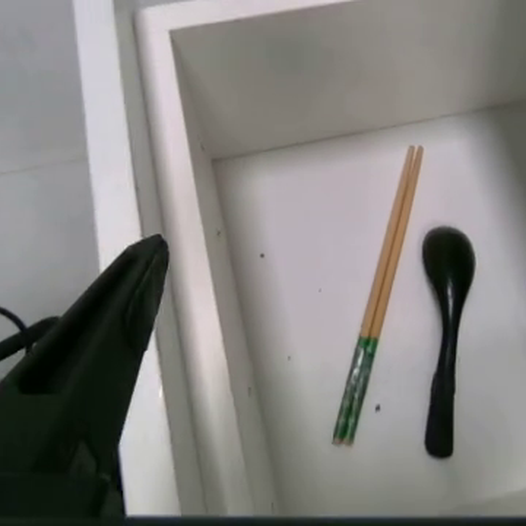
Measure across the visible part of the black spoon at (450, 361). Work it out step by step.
Actual size ≈ 15.0 cm
Edge pixels: (448, 227), (452, 452)
Size in the image = sqrt((452 - 448)^2 + (452 - 227)^2) = 225 px
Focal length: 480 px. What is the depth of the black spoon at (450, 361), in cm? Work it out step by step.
Distance = focal length * actual size / size in the image = 480 * 15.0 / 225 = 32.0 cm
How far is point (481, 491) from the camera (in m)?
0.293
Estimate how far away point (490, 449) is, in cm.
30.0
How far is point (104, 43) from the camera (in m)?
0.206
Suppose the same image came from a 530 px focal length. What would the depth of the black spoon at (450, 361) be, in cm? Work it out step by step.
Distance = focal length * actual size / size in the image = 530 * 15.0 / 225 = 35.3 cm
